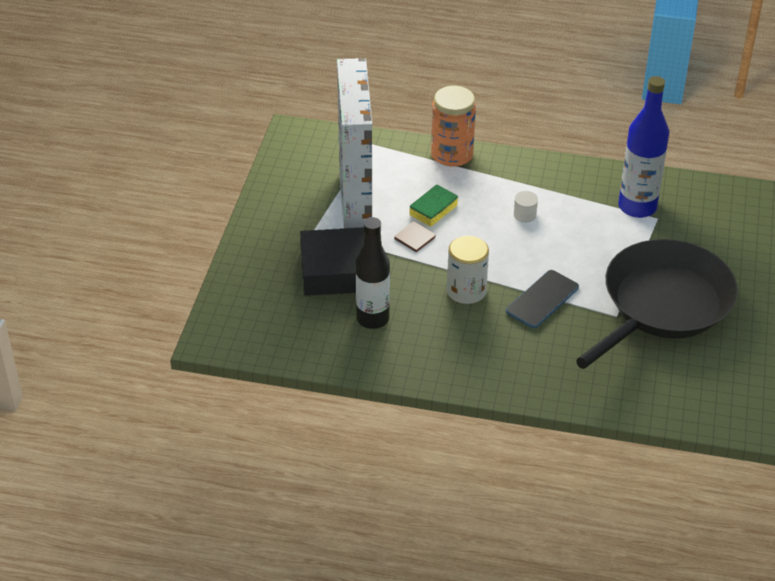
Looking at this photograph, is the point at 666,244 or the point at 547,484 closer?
the point at 666,244

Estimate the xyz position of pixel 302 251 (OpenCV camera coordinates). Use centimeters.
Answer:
(-15.8, -7.2, 289.9)

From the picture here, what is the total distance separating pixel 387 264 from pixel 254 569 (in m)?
1.032

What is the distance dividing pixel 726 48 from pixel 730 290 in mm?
2207

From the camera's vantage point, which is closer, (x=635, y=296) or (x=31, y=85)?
(x=635, y=296)

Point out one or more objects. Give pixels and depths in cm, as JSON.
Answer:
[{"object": "box", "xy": [330, 260], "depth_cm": 288.3}, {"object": "cylinder", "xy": [525, 206], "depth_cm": 300.7}]

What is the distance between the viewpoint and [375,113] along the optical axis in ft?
15.237

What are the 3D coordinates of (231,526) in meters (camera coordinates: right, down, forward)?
(-0.355, 0.536, 3.560)

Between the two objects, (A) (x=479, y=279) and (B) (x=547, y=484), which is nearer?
(A) (x=479, y=279)

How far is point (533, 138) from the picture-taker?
456.4 cm

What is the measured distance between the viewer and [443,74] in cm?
478.2

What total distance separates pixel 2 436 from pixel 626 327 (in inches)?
66.45

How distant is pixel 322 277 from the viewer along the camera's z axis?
2.858 meters

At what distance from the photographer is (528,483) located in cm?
365.2

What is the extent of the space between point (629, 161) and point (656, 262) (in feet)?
0.655

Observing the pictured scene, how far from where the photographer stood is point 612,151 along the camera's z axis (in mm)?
4523

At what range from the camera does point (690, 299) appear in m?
2.880

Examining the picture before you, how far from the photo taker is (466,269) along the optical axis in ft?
9.224
